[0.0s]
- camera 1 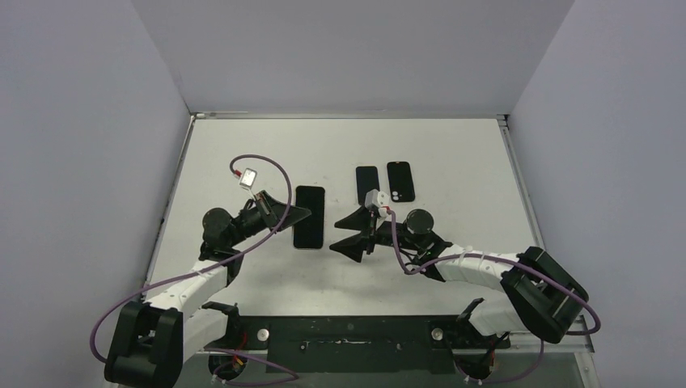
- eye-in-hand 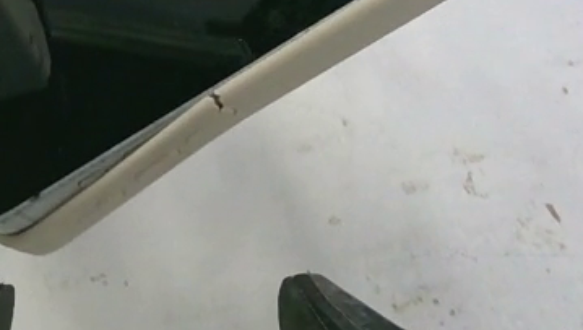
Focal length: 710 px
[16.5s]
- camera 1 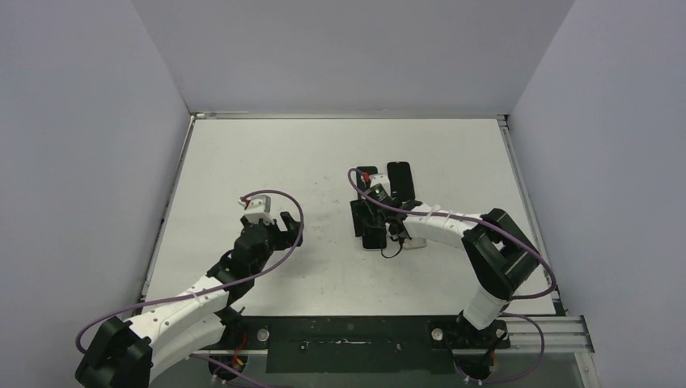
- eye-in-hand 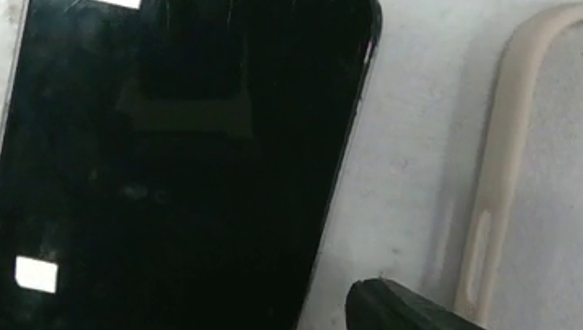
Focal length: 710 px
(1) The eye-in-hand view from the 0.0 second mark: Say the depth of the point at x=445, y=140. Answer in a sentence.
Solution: The camera sees the point at x=445, y=140 at a depth of 43.0 centimetres.
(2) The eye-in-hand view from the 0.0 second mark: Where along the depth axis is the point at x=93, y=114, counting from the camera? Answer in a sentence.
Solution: The camera sees the point at x=93, y=114 at a depth of 14.7 centimetres.
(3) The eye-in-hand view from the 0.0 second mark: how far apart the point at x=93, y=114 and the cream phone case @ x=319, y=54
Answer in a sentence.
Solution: Going straight from the point at x=93, y=114 to the cream phone case @ x=319, y=54 covers 4.9 centimetres.
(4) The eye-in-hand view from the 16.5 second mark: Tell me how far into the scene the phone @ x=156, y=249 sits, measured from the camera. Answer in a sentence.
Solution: Looking through the camera, the phone @ x=156, y=249 is about 14.9 centimetres away.
